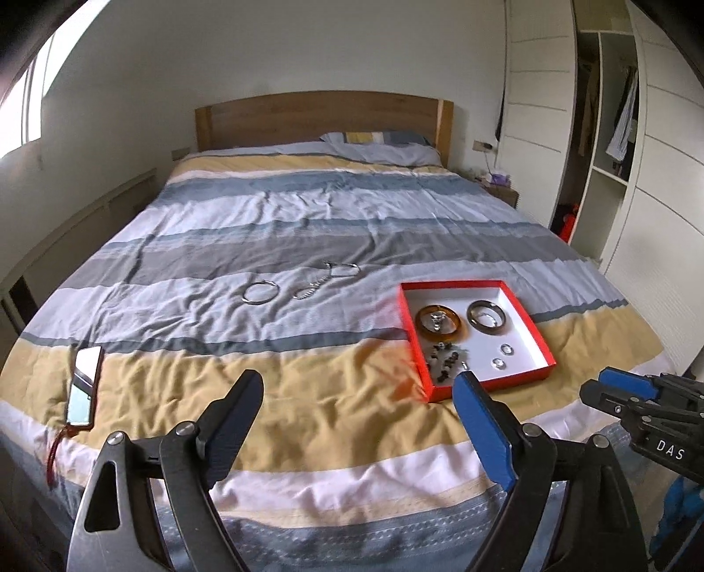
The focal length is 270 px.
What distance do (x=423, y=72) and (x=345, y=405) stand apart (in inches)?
84.07

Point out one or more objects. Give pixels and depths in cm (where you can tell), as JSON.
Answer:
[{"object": "plain silver bangle", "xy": [261, 291]}, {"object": "twisted silver chain bracelet", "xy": [311, 290]}, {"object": "striped duvet-covered bed", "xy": [308, 229], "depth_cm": 68.0}]

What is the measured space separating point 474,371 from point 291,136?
72.12 inches

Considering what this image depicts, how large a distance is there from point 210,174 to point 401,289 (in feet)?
4.250

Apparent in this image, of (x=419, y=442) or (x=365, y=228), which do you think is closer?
(x=419, y=442)

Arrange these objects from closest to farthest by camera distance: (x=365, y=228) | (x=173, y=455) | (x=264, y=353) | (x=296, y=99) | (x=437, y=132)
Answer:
(x=173, y=455), (x=264, y=353), (x=365, y=228), (x=296, y=99), (x=437, y=132)

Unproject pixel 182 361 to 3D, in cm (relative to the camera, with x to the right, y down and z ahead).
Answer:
(-25.5, 8.9, 32.7)

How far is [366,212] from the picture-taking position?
800 millimetres

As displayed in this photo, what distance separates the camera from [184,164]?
1.209 meters

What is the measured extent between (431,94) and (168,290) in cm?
204.4

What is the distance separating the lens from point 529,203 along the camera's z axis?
1574mm

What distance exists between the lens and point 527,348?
1.247ft

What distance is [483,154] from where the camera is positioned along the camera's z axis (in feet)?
6.004

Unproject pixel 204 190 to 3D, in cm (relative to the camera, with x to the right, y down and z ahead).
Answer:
(-70.4, -50.4, 103.0)

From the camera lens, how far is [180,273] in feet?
1.637

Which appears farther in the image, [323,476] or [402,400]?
[402,400]

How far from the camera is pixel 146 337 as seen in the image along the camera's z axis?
346 millimetres

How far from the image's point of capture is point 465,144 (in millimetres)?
1779
